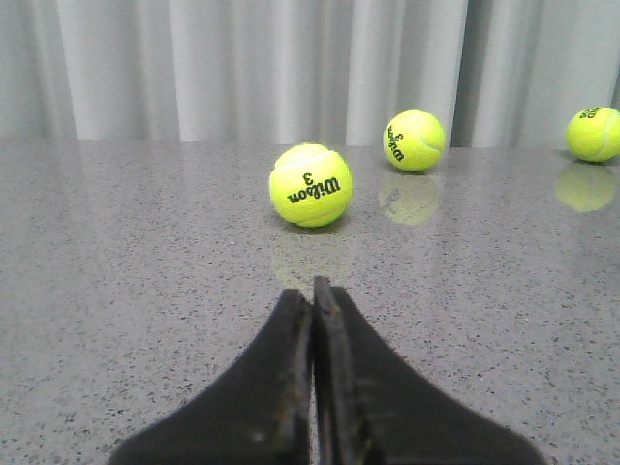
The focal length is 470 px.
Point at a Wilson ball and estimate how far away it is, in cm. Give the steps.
Location: (310, 185)
Edges: (269, 185), (353, 185)
Size in the image = 353 - 269 = 84 px
True size ≈ 6.8 cm
Depth = focal length · true size / size in the image = 470 · 6.8 / 84 = 38.0 cm
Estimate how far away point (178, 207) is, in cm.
44.6
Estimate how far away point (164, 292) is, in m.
0.308
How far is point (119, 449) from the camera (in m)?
0.055
